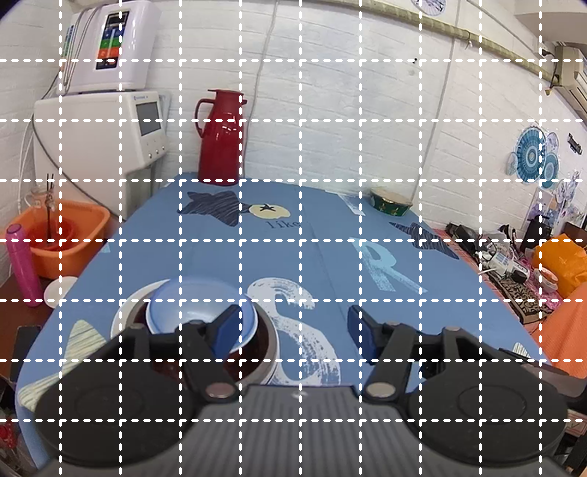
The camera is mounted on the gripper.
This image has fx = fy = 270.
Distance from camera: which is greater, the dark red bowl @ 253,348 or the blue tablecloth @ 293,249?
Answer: blue tablecloth
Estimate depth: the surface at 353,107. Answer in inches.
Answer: 34.1
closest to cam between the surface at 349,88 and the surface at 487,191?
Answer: surface at 349,88
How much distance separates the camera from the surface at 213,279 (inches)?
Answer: 11.5
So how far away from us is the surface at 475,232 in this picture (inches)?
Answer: 41.7
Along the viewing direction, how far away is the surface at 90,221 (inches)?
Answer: 25.6
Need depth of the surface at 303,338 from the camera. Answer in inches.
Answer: 13.8
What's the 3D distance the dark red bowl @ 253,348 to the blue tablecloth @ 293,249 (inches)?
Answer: 12.9
